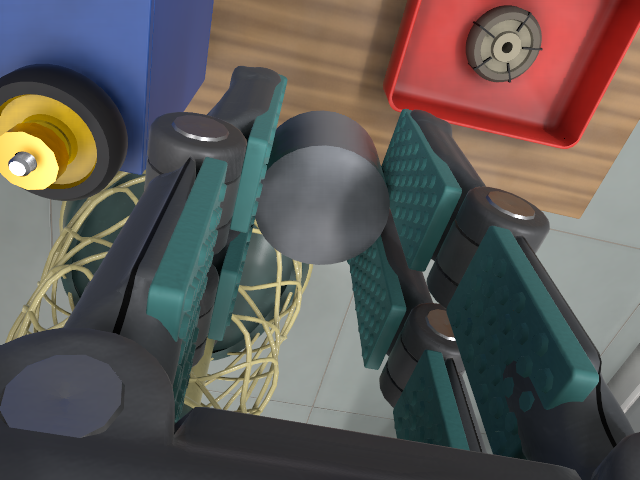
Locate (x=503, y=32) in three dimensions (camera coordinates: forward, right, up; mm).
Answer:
(405, 146, 165)

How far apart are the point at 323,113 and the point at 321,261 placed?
40 millimetres

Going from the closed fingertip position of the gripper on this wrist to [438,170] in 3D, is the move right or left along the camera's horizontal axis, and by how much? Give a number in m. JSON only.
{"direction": "right", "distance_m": 0.023}

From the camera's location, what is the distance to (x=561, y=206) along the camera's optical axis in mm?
517

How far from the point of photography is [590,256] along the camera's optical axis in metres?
1.36

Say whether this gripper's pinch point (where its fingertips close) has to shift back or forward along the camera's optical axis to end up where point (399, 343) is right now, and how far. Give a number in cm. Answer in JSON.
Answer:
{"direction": "back", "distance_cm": 1.8}

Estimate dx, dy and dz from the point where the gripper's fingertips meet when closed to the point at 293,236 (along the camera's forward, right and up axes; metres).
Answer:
(0.000, -0.007, -0.007)

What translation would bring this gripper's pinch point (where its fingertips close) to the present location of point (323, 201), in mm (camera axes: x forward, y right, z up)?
(-5, 1, 1)

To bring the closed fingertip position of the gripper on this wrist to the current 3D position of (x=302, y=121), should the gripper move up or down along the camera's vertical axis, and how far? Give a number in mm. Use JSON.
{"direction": "up", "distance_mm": 23}

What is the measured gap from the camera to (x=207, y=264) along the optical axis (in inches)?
2.88

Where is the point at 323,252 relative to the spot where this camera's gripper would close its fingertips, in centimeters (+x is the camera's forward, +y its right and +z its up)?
(0.3, 0.1, -1.1)

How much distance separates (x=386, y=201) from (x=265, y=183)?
0.03m

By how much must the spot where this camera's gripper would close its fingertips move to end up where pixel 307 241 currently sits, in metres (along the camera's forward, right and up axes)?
(0.001, -0.004, -0.009)

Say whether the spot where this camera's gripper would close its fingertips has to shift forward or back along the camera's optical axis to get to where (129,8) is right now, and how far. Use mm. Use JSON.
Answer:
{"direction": "forward", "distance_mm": 78}

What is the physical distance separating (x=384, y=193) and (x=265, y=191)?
0.095ft

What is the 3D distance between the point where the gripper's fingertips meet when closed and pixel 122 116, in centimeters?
14.4

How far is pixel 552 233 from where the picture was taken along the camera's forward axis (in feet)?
4.32

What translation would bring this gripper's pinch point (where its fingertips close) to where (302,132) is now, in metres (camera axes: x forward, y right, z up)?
(-0.002, -0.005, 0.019)

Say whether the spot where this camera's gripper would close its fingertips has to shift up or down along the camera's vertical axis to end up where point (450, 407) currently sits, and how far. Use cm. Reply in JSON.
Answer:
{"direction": "down", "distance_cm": 3.8}

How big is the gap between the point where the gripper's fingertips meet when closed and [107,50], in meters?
0.14
